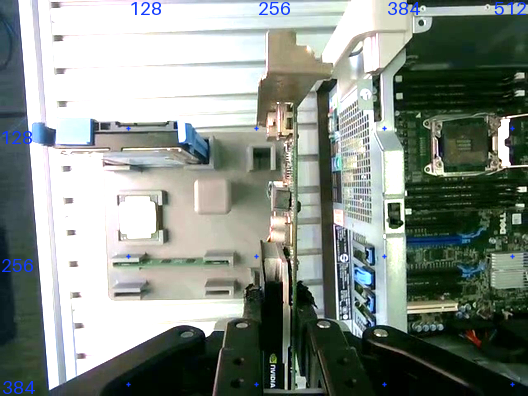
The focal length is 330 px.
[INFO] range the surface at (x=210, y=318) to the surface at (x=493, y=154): 41.0 cm.
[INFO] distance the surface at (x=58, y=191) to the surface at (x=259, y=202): 25.4 cm.
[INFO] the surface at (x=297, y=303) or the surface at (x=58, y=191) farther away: The surface at (x=58, y=191).
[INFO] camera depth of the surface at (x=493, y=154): 39.6 cm.
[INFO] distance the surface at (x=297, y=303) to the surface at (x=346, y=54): 23.0 cm.
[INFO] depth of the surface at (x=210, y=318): 42.0 cm.
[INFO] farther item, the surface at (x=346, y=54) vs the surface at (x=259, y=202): The surface at (x=259, y=202).
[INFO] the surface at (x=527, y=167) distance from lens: 40.2 cm.
